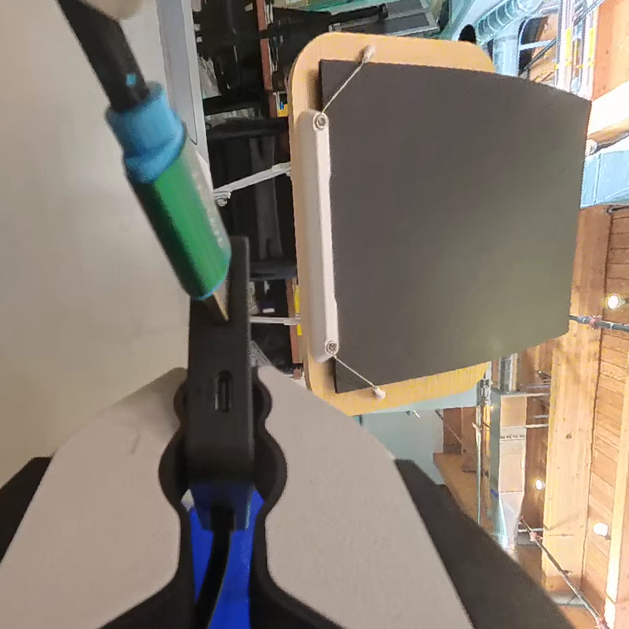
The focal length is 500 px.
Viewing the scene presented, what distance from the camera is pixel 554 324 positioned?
72.0 cm

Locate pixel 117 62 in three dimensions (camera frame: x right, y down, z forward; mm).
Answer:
(-28, -34, 74)

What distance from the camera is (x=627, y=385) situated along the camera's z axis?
427.7 centimetres

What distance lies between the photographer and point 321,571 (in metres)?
0.07

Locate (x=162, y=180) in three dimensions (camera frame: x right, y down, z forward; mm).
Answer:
(-24, -20, 80)

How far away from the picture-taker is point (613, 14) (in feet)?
17.37

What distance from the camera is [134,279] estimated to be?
0.34 meters

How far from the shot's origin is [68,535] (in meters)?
0.07

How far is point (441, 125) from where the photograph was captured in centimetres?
55.4

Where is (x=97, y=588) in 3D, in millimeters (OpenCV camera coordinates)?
(-30, 38, 59)

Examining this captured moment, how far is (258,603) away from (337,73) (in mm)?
481

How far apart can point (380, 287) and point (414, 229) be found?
0.222 ft

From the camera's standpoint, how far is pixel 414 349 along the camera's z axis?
1.785 ft

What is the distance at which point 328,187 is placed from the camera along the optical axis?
0.47 m
